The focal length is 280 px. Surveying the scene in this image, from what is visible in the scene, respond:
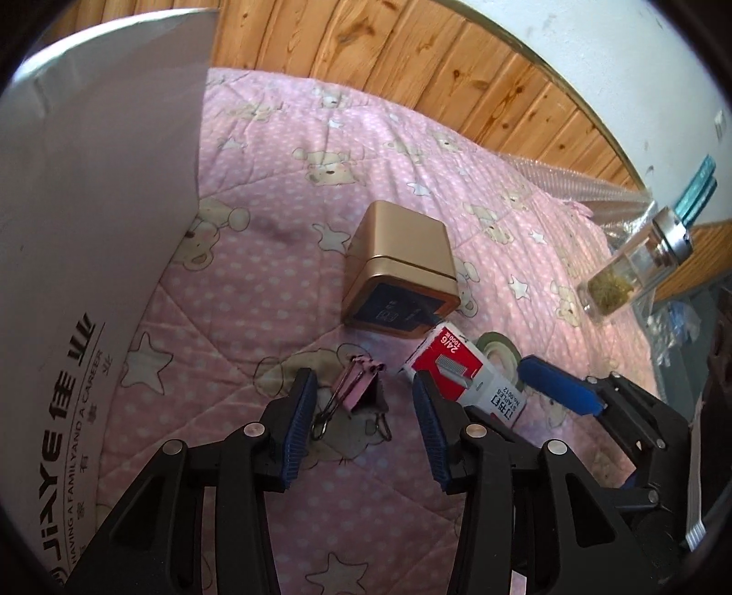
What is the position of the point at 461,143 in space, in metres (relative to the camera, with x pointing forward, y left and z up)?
(0.388, -0.163, 0.262)

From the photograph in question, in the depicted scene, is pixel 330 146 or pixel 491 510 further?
pixel 330 146

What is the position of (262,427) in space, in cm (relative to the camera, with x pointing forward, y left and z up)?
(7.8, 3.1, -3.8)

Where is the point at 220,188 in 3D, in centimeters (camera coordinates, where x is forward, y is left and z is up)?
(16.2, 9.5, 7.7)

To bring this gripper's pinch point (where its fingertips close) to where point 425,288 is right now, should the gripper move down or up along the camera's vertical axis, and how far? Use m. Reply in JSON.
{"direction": "up", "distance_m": 0.041}

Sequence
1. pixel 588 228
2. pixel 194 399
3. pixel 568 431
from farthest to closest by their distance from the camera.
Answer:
pixel 588 228 > pixel 568 431 > pixel 194 399

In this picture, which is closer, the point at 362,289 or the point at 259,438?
the point at 259,438

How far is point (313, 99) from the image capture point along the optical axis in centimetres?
29.2

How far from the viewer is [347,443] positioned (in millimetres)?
114

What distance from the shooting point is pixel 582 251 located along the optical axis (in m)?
0.395

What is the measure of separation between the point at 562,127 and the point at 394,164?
1.404ft

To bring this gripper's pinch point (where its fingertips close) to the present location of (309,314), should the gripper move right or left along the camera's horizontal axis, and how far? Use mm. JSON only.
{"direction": "left", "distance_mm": 27}

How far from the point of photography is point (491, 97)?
1.148 ft

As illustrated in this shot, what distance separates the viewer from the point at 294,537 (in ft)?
0.274

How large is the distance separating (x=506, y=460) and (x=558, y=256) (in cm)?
35.9

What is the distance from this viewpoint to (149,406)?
89 millimetres

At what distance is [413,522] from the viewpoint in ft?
0.335

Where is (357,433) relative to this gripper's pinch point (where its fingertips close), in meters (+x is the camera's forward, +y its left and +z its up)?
(-0.012, 0.002, -0.024)

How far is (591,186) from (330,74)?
23.73 inches

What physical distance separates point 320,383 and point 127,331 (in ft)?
0.301

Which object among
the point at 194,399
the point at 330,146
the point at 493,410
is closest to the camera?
the point at 194,399

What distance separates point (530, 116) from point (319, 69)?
14.87 inches

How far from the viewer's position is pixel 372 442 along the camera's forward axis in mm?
118

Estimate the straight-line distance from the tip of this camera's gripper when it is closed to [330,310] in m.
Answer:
0.039

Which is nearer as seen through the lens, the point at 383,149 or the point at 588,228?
the point at 383,149

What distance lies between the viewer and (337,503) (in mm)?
98

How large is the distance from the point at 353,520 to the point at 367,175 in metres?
0.245
